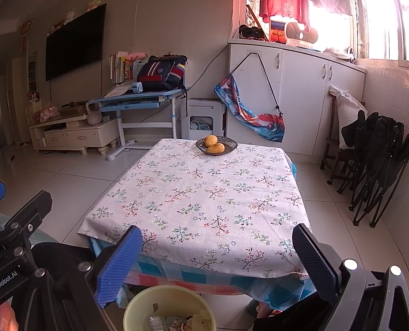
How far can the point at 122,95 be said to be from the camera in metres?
1.248

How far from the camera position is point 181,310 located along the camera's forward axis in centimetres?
43.0

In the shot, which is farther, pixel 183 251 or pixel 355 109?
pixel 355 109

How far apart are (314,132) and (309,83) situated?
1.384 ft

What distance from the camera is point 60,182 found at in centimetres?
125.9

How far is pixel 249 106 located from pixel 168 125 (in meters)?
0.709

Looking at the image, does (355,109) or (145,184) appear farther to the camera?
(355,109)

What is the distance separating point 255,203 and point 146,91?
117.7 cm

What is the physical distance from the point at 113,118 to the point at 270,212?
180.7 cm

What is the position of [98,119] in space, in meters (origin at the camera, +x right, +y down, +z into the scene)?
(-1.037, -0.459, 1.562)

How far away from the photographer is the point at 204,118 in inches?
59.12

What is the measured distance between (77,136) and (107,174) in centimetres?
71.6

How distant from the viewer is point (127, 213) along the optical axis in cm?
37.3

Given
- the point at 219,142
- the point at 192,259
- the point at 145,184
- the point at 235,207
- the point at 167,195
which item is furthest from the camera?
the point at 219,142

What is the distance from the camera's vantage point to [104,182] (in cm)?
126.0

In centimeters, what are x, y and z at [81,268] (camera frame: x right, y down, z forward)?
(-5.6, 4.5, 6.0)

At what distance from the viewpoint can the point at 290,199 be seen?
0.406m

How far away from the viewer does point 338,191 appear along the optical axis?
1.099 metres

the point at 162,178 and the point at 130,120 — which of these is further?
the point at 130,120

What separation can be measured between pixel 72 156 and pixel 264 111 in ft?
6.519

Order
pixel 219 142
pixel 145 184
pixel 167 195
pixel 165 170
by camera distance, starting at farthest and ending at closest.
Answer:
pixel 219 142
pixel 165 170
pixel 145 184
pixel 167 195

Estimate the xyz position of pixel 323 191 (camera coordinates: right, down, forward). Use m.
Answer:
(0.857, 0.178, 1.130)

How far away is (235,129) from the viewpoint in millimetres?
1469
